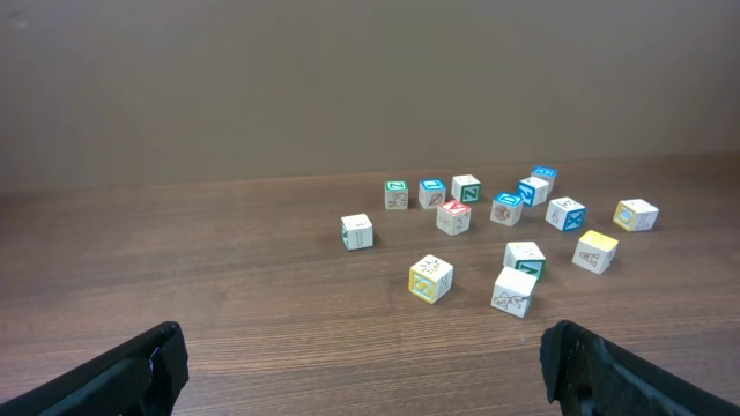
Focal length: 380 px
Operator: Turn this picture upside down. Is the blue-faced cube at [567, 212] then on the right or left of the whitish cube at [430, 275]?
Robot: Left.
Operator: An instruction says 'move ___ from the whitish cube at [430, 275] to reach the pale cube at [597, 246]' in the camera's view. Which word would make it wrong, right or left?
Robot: Left.
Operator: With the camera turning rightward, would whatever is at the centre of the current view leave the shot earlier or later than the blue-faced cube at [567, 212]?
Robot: Earlier.
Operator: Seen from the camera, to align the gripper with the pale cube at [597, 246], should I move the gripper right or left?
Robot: Right.
